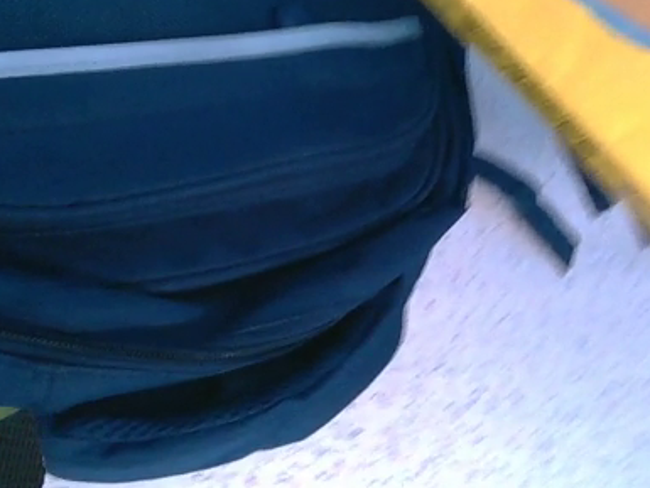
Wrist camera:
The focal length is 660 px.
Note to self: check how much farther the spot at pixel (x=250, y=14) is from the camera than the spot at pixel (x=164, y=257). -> ~3.8 centimetres.
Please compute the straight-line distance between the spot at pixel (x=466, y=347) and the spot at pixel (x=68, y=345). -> ~21.3 centimetres.
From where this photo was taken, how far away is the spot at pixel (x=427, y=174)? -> ~31.0 centimetres.
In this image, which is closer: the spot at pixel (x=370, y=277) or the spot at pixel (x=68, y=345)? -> The spot at pixel (x=68, y=345).
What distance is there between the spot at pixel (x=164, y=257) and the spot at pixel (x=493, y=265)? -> ~20.5 centimetres.
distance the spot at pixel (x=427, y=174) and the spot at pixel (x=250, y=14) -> ~10.9 centimetres.
